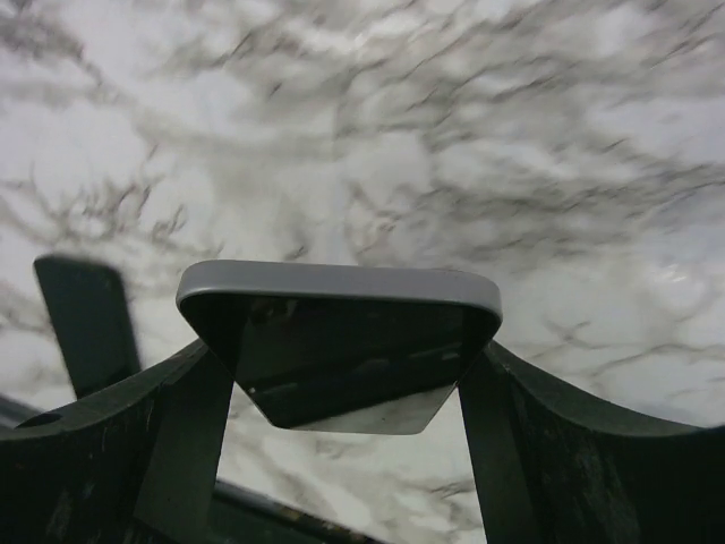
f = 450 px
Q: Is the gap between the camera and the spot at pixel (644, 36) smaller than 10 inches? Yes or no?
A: yes
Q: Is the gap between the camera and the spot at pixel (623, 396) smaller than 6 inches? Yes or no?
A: no
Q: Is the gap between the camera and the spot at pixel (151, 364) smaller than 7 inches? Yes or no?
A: no
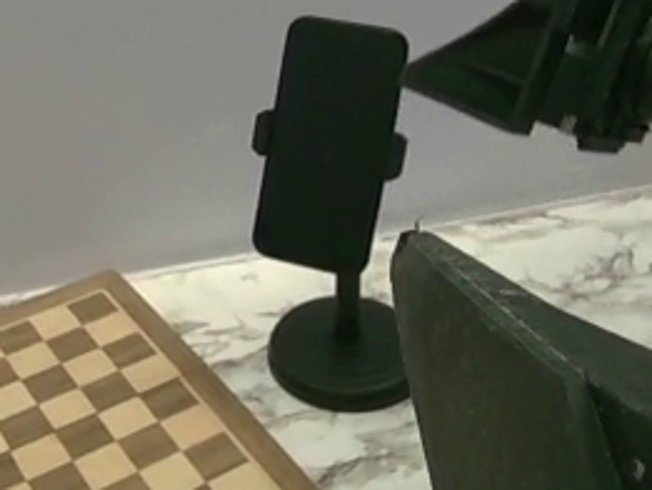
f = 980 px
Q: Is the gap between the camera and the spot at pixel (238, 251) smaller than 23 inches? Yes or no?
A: no
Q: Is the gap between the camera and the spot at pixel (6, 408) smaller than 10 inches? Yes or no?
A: no
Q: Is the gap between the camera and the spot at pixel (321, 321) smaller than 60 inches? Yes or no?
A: yes
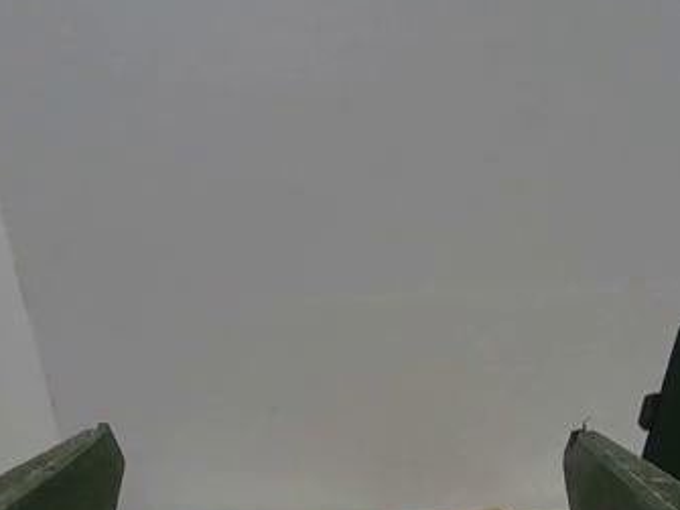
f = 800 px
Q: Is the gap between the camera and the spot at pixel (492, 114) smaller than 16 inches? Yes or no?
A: no
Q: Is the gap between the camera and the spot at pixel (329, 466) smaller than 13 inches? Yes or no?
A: no
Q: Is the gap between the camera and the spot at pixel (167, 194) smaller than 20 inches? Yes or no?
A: no
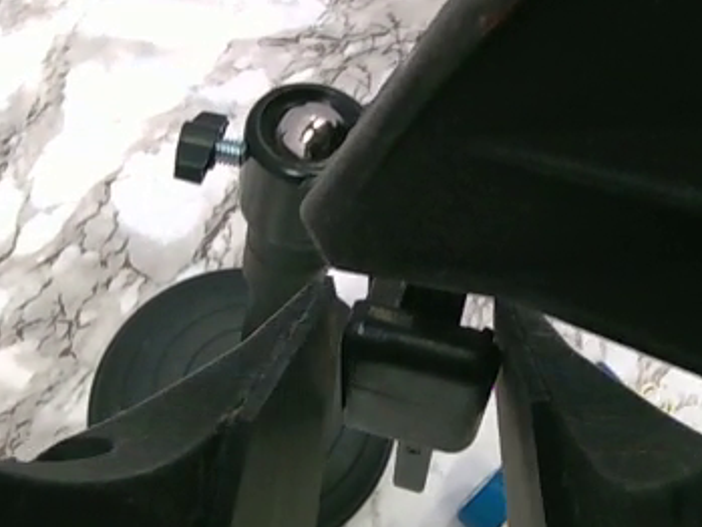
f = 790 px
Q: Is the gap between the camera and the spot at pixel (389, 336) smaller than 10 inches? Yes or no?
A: yes
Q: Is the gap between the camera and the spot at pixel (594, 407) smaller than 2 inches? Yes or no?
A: no
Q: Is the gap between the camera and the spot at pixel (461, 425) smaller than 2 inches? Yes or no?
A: no
